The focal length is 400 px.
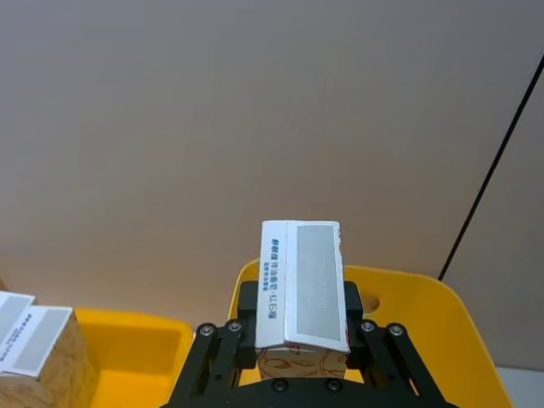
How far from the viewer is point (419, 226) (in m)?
0.343

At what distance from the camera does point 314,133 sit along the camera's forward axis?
302 mm

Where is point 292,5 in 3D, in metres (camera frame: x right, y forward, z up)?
(0.013, 0.255, 0.127)

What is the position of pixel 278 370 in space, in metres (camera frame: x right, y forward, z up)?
(0.002, 0.152, -0.065)

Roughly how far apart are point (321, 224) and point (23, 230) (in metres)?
0.324

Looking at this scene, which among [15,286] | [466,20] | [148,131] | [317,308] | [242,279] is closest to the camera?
[317,308]

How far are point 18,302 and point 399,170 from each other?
12.52 inches

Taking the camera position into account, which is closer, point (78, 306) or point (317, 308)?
point (317, 308)

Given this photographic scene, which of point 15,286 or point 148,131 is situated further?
point 15,286

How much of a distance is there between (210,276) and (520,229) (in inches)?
11.14

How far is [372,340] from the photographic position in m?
0.142

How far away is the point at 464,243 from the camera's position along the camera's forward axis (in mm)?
347

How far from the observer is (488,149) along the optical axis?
0.299 meters

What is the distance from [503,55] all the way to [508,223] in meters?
0.143

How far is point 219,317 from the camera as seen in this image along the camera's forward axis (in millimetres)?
418

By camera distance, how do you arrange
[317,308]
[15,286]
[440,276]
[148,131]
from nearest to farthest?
1. [317,308]
2. [148,131]
3. [440,276]
4. [15,286]

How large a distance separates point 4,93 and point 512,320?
0.499 metres

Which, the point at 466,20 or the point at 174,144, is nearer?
the point at 466,20

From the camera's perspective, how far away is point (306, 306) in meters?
0.149

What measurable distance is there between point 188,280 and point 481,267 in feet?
0.915

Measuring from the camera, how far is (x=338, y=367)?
5.80 inches

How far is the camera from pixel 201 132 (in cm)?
30.6

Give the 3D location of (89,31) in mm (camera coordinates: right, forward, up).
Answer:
(-124, 271, 117)
